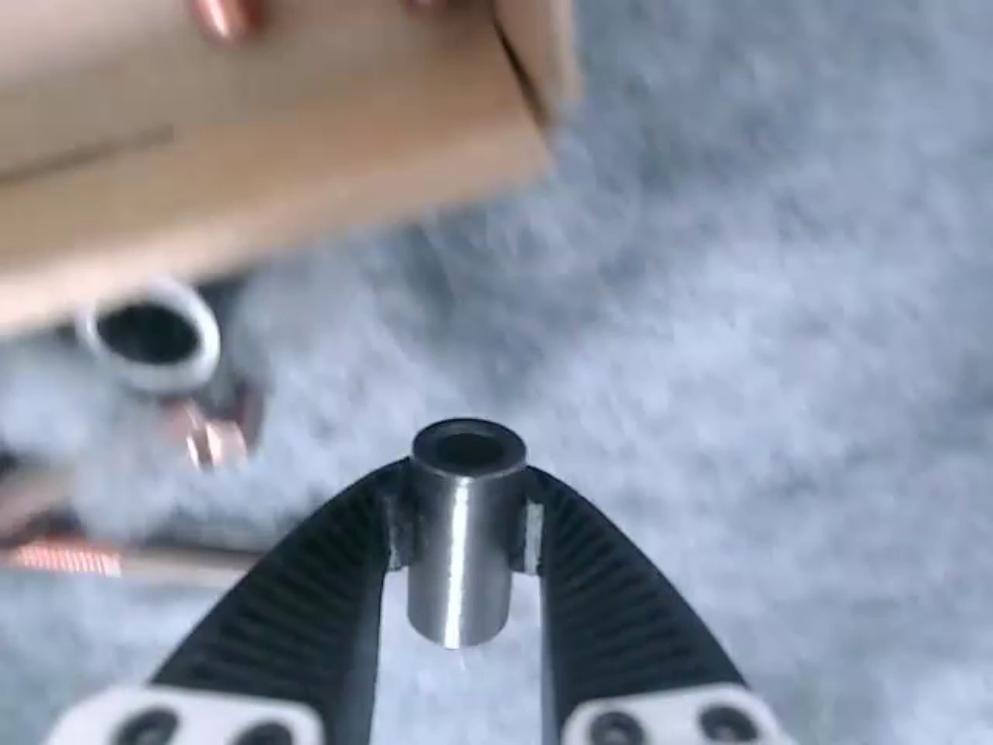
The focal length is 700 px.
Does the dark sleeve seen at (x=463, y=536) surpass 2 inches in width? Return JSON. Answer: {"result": false}
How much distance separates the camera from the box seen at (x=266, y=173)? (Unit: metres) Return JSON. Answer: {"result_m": 0.083}
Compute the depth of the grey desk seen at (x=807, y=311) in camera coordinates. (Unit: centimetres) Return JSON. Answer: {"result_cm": 13.5}
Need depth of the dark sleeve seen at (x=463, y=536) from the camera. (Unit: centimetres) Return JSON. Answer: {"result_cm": 11.0}
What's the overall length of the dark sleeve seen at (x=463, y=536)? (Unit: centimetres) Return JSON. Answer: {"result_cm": 3.9}
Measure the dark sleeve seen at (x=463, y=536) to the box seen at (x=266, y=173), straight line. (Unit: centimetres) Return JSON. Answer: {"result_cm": 6.0}
